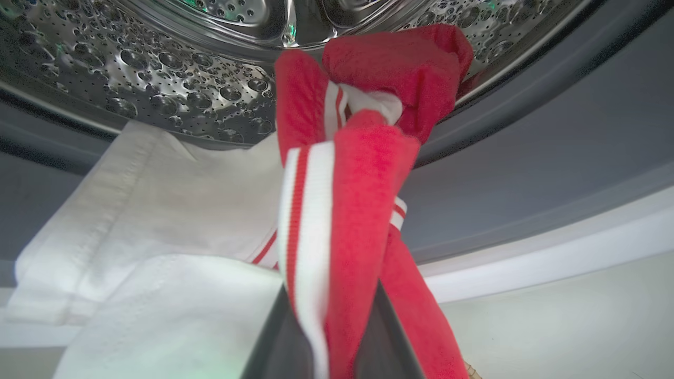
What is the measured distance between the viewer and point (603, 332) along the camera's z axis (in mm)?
409

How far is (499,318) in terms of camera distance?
414 mm

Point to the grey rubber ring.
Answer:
(527, 157)

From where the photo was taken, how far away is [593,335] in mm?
406

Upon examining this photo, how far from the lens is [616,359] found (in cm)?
38.7

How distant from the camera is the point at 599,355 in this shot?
39.1cm

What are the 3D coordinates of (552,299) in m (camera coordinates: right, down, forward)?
(0.376, 0.196, 0.434)

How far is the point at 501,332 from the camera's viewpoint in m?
0.40

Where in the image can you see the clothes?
(357, 185)

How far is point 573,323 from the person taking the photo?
415mm

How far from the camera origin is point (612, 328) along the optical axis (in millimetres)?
412
